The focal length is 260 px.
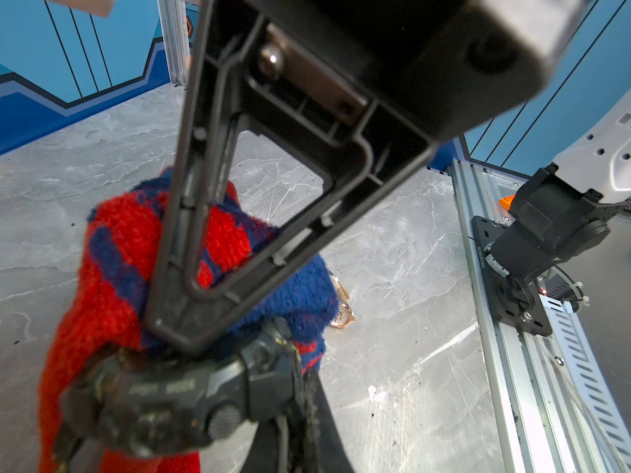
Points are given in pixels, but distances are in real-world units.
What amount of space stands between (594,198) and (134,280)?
41.1 centimetres

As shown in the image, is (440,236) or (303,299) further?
(440,236)

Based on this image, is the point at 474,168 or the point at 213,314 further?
the point at 474,168

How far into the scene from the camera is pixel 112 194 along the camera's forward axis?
35.9cm

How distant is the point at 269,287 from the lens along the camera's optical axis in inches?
2.70

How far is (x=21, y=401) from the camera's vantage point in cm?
19.6

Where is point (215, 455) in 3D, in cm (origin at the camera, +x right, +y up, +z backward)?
(-7.9, -16.1, -20.5)

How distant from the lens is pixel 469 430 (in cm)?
26.4

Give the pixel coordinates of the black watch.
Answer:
[156,403]

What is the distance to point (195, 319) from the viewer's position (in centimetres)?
6.5

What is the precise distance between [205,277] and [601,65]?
0.743 metres

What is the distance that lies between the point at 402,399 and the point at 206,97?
0.966 feet

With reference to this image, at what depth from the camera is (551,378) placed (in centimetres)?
32.1

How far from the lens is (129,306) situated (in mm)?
62

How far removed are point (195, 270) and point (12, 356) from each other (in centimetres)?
29.1

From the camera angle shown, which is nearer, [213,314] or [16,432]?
[213,314]

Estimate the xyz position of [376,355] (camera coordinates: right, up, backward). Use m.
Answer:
(0.064, -0.119, -0.290)

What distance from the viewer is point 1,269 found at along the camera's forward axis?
0.258 m
